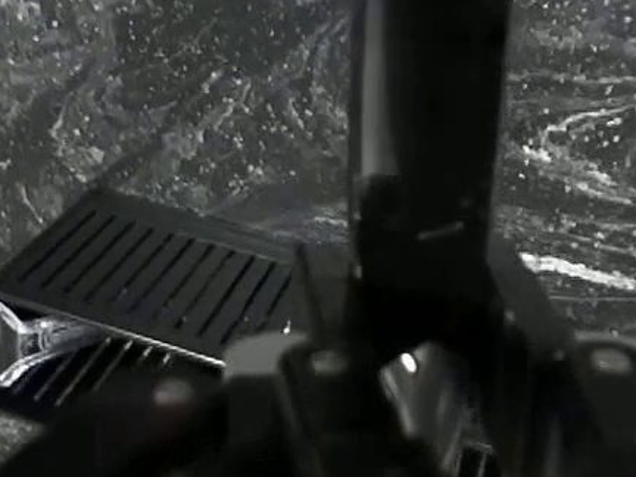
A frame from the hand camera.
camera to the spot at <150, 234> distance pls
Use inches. Roughly 19.4 inches.
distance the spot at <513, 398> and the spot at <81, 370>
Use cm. Roughly 36.5 centimeters.
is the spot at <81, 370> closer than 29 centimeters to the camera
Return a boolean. False
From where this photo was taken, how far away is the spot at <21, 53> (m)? Roughly 0.499 meters.
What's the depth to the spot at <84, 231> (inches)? Roughly 19.1 inches.
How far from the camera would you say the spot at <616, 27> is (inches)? Roughly 16.7 inches.
